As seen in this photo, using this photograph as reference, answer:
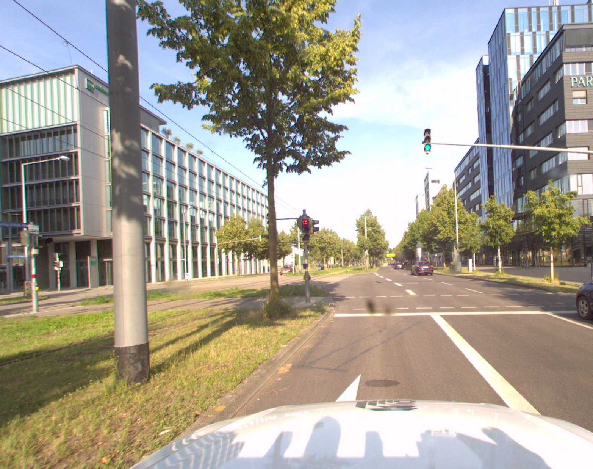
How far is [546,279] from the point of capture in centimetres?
1708

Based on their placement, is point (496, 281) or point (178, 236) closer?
point (496, 281)

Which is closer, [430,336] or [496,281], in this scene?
[430,336]

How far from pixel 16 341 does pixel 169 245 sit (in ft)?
231

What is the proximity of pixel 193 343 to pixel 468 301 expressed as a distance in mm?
9536

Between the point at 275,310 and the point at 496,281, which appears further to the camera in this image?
the point at 496,281

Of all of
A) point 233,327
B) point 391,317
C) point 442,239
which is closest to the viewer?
point 233,327

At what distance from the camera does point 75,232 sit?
55.0 metres

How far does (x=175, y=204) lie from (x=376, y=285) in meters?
58.5

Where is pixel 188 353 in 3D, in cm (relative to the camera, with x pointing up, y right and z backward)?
(-179, -155, -597)

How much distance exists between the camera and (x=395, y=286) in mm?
20919

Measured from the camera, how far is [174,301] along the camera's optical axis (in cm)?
1733

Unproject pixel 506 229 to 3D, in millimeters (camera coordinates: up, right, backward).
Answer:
(471, 15488, -24616)

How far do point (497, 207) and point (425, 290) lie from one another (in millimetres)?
12430

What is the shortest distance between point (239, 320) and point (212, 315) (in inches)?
71.5

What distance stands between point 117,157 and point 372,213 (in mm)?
63075

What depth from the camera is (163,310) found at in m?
14.1

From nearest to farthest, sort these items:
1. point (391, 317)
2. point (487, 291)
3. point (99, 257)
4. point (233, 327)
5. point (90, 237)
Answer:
point (233, 327) → point (391, 317) → point (487, 291) → point (90, 237) → point (99, 257)

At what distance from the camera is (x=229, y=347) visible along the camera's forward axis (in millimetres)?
6498

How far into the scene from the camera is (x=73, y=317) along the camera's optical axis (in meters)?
13.2

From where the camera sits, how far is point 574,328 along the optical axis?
663 cm

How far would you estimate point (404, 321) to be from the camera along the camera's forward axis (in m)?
8.72

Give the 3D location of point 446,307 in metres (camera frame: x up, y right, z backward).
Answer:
(-2.29, 4.81, -10.92)
